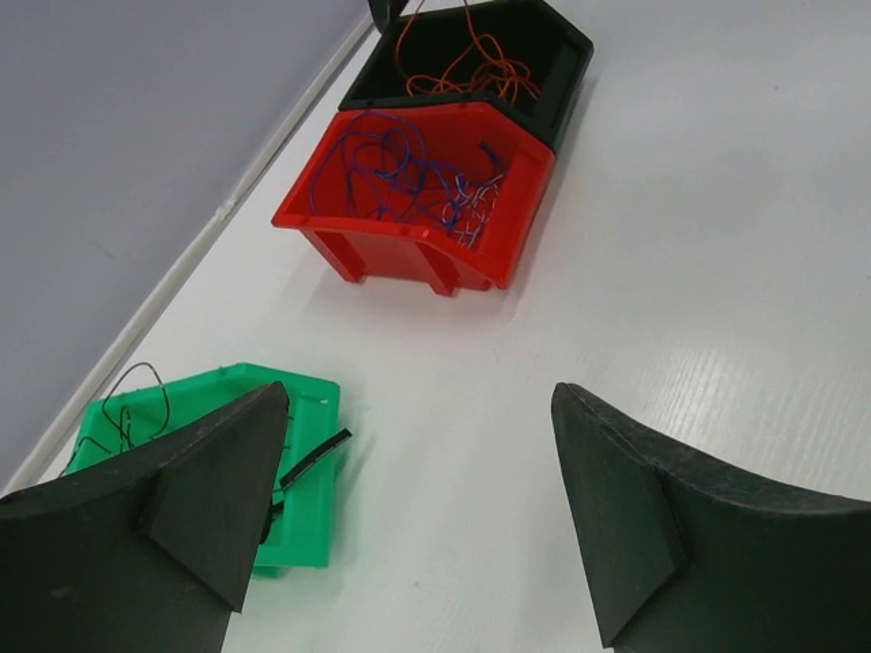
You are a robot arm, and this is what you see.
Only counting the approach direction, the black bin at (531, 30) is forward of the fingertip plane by 39.9 centimetres.
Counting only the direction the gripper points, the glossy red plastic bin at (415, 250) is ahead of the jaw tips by 19.4 centimetres.
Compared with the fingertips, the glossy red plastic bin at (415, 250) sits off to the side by 1.0 centimetres left.
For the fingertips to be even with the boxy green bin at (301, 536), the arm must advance 2.3 centimetres.
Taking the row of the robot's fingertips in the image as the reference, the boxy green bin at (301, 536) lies below it.
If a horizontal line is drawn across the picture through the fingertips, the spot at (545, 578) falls below it.
